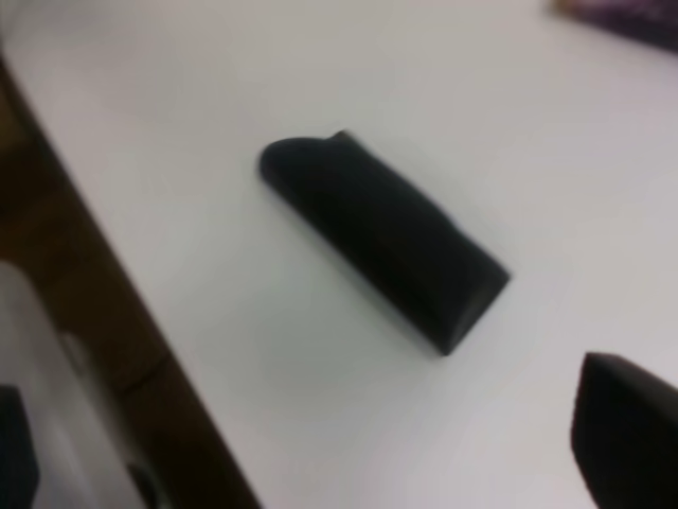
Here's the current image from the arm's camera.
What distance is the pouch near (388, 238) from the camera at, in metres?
Roughly 0.374 metres
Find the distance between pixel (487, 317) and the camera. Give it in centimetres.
Roughly 37.6 centimetres
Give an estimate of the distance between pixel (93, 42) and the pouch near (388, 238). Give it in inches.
Roughly 11.1 inches
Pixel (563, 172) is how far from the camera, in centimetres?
Roughly 41.6 centimetres
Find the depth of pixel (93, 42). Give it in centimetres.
Roughly 48.5 centimetres
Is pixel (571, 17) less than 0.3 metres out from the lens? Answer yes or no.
No
